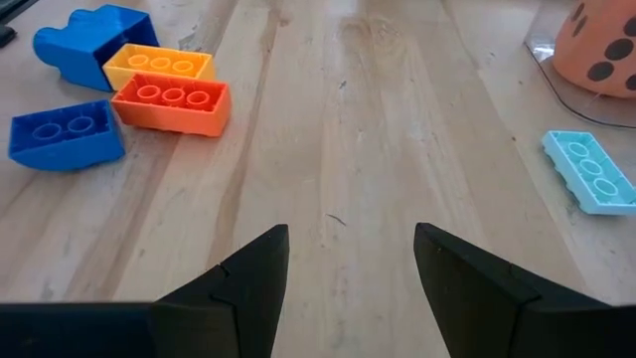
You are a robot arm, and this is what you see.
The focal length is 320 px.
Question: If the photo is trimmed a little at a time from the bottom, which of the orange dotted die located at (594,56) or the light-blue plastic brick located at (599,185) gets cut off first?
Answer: the light-blue plastic brick

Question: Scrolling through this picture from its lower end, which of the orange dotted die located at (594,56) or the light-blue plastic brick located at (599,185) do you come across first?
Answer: the light-blue plastic brick

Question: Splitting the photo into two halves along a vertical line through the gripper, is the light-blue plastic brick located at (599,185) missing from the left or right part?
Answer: left

